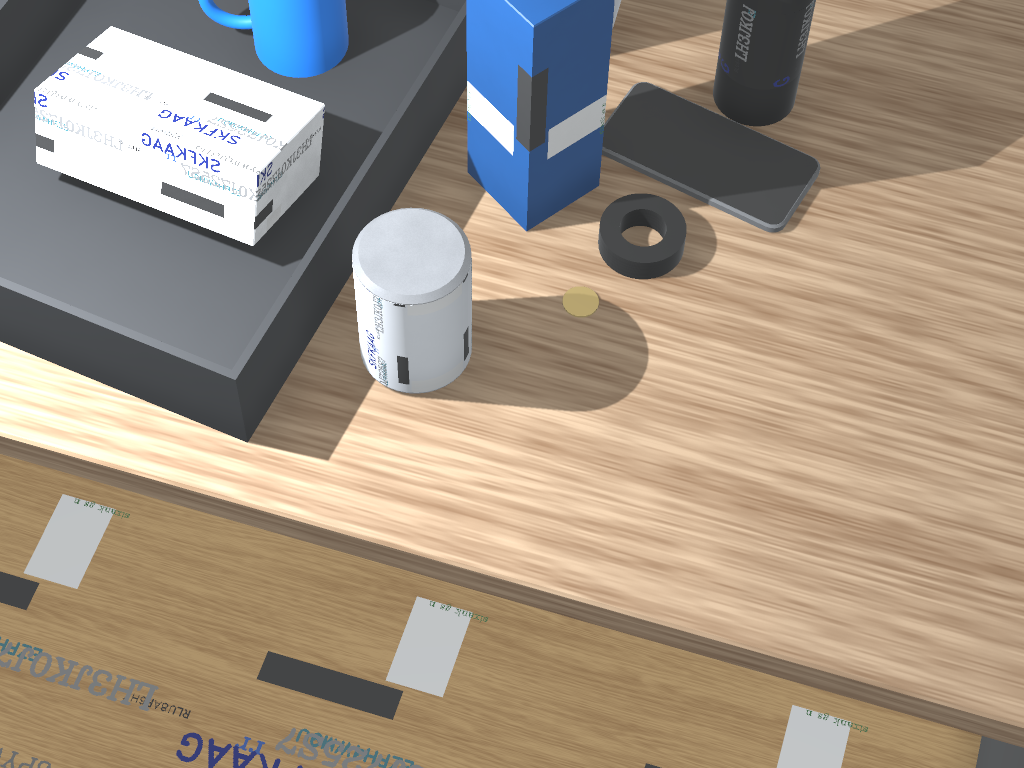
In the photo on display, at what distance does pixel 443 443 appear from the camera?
1261 mm

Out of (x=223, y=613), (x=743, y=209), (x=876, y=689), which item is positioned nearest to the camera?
(x=876, y=689)

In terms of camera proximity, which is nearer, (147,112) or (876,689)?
(876,689)

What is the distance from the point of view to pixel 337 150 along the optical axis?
1.39 metres

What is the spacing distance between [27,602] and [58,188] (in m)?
0.70

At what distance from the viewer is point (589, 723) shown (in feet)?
6.19

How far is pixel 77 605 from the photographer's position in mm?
1947

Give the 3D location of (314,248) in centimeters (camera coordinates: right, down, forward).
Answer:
(-12.6, -8.7, 125.0)

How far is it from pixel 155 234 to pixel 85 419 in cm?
15.1

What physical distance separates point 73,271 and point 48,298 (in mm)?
102

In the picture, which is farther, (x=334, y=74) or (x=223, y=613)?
(x=223, y=613)

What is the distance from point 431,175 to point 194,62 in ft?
0.59

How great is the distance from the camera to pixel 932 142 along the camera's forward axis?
55.18 inches

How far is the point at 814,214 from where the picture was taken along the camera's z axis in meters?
1.36

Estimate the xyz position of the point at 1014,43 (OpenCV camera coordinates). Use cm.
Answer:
(37.4, -25.3, 145.4)

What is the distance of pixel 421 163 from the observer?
1384 mm

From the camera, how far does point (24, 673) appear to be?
1.91m
